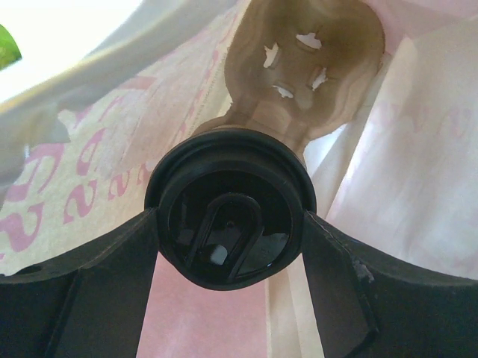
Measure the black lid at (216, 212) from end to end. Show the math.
True size ~ 7.5 cm
Edges: (159, 231), (310, 181)
Size in pixels = sqrt((310 - 159)**2 + (231 - 181)**2) = 159 px
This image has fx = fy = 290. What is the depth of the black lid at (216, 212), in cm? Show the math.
Depth = focal length * true size / size in pixels = 290 * 7.5 / 159 = 13.7 cm
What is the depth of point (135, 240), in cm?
11.1
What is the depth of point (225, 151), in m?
0.131
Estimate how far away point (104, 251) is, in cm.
9.0
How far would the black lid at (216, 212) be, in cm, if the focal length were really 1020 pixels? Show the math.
Depth = focal length * true size / size in pixels = 1020 * 7.5 / 159 = 48.1 cm
